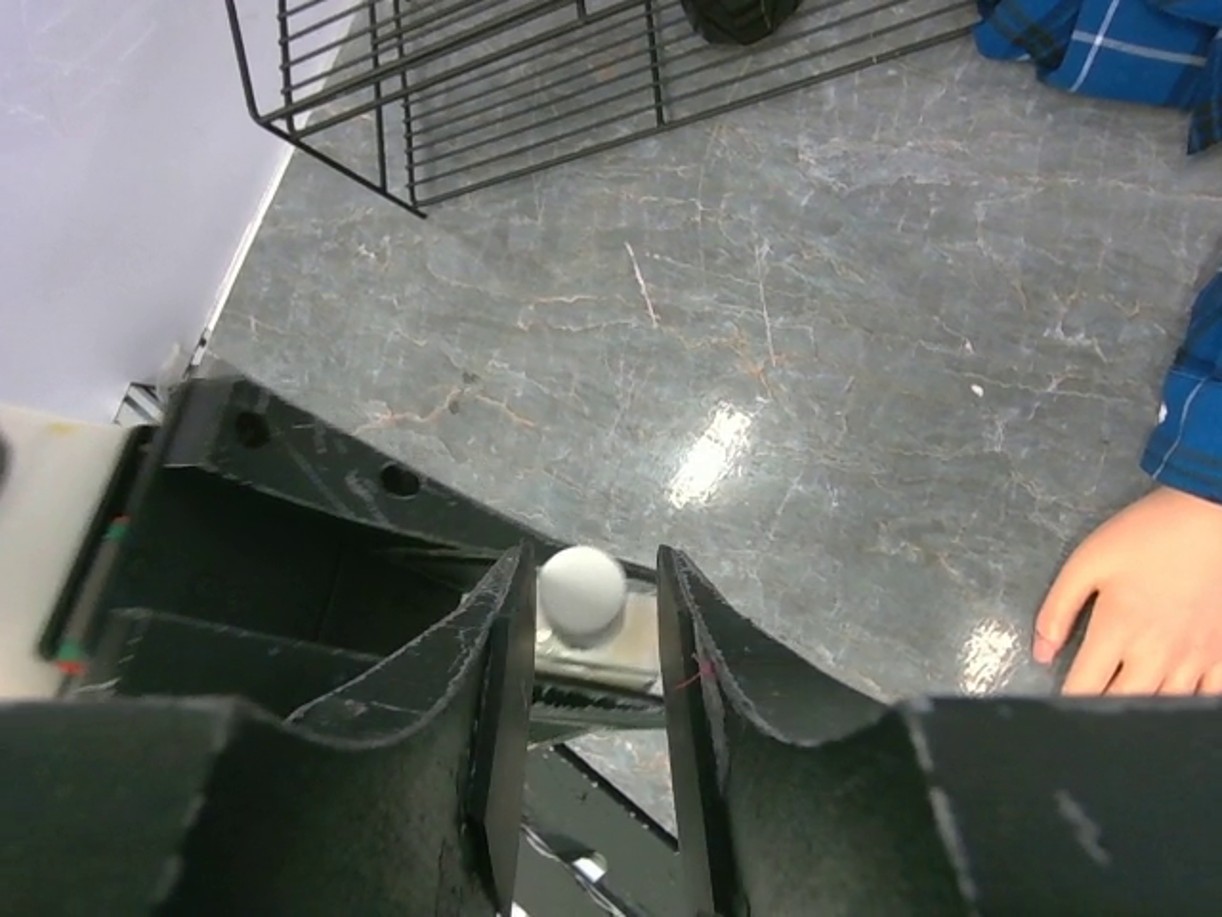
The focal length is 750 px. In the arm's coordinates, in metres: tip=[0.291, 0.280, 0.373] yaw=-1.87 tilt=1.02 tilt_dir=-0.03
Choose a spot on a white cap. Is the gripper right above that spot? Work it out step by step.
White cap: at (583, 583)
Where the gripper would land: (612, 563)
Error right in the picture ≈ -0.005 m
Error up in the picture ≈ -0.005 m
Picture right, in the arm's axes = (cos(yaw), sin(yaw)) = (cos(-1.87), sin(-1.87)) = (-0.295, -0.956)
Picture up, in the arm's axes = (-sin(yaw), cos(yaw)) = (0.956, -0.295)
Move = error right * picture right + error up * picture up = -0.005 * (-0.295, -0.956) + (-0.005) * (0.956, -0.295) = (-0.003, 0.006) m
New position = tip + move = (0.291, 0.280) + (-0.003, 0.006) = (0.288, 0.286) m
Distance to move = sqrt((-0.003)^2 + 0.006^2) = 0.007 m
Lined up (within 0.02 m)? 0.007 < 0.02, so yes
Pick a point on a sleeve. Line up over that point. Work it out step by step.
Sleeve: at (1180, 459)
Where the gripper would land: (612, 563)
Error right in the picture ≈ 0.178 m
Error up in the picture ≈ 0.042 m
Picture right, in the arm's axes = (cos(yaw), sin(yaw)) = (cos(-1.87), sin(-1.87)) = (-0.295, -0.956)
Picture up, in the arm's axes = (-sin(yaw), cos(yaw)) = (0.956, -0.295)
Move = error right * picture right + error up * picture up = 0.178 * (-0.295, -0.956) + 0.042 * (0.956, -0.295) = (-0.012, -0.183) m
New position = tip + move = (0.291, 0.280) + (-0.012, -0.183) = (0.279, 0.097) m
Distance to move = sqrt((-0.012)^2 + (-0.183)^2) = 0.183 m
Lined up before moving (within 0.02 m)? 0.183 >= 0.02, so no
